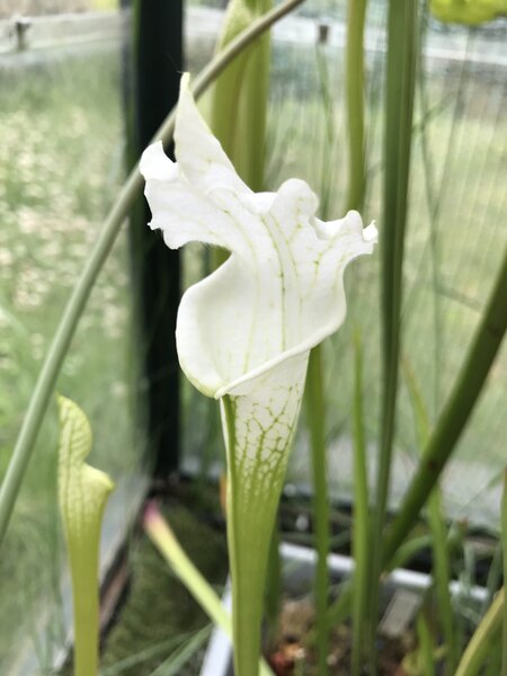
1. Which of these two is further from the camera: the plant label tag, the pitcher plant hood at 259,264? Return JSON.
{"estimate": "plant label tag"}
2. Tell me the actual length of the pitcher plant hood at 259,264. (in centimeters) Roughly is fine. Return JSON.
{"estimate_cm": 10}
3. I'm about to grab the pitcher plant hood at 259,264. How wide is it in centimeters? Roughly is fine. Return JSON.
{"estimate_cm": 7}
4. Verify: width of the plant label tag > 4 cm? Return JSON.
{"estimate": false}
